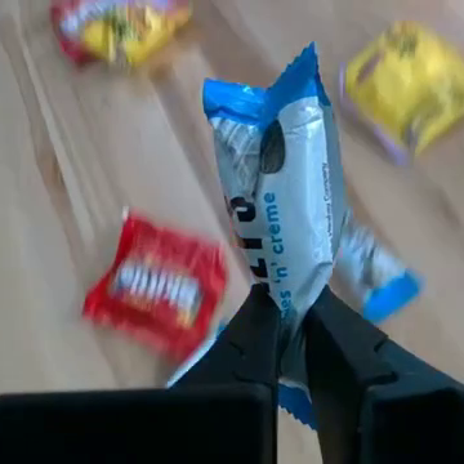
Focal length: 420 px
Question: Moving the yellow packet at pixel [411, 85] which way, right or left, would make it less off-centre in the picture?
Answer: left

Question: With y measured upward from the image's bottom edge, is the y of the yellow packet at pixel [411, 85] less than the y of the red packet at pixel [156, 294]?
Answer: no

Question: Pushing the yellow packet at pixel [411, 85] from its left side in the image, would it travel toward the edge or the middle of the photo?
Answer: the edge

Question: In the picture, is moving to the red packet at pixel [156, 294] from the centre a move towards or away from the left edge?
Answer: towards

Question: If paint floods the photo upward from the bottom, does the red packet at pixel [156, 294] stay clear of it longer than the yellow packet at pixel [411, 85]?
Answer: no

